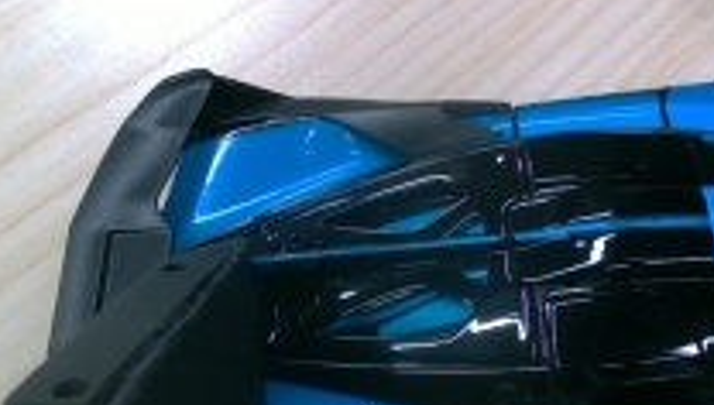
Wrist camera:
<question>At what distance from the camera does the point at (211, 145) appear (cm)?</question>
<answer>10.3 centimeters.</answer>
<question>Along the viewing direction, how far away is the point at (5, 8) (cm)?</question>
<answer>18.8 centimeters.</answer>
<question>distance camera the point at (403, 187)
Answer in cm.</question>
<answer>9.5 centimeters.</answer>
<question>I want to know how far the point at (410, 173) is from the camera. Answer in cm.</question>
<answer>9.6 centimeters.</answer>
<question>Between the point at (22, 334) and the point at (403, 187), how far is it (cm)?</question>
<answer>8.5 centimeters.</answer>
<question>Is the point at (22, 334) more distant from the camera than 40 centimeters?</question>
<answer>Nope.</answer>
